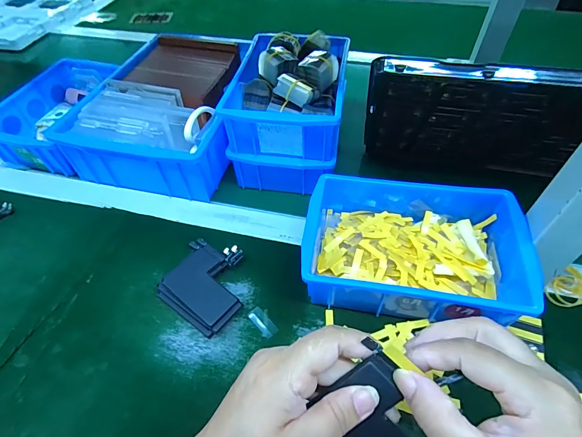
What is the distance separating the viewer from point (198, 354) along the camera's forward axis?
1.062 feet

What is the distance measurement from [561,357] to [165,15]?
3.273ft

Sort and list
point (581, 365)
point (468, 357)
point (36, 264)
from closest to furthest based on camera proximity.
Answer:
point (468, 357) → point (581, 365) → point (36, 264)

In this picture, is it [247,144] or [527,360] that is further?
[247,144]

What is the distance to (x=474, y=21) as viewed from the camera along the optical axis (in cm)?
72.6

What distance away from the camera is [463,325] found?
201mm

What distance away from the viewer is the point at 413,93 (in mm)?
302

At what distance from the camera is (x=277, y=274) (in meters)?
0.381

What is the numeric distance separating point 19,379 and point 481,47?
791 mm

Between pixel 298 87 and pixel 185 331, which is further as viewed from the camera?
pixel 298 87

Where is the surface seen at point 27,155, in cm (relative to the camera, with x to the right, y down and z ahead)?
(-36.1, -8.6, 47.5)

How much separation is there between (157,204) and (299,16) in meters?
0.611

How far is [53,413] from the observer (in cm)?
29.5

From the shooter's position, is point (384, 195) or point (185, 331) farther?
point (384, 195)

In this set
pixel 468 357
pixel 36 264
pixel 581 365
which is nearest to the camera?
pixel 468 357

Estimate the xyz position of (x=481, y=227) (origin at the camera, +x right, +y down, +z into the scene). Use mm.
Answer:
(208, 10, 377)

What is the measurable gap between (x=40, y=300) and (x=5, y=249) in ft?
0.324

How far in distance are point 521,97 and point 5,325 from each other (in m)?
0.518

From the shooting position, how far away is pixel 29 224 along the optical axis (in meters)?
0.432

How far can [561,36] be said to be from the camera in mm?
550

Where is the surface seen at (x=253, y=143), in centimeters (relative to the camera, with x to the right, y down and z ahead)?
(-4.4, -8.6, 39.9)

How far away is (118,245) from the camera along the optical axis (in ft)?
1.339

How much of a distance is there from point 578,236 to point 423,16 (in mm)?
655
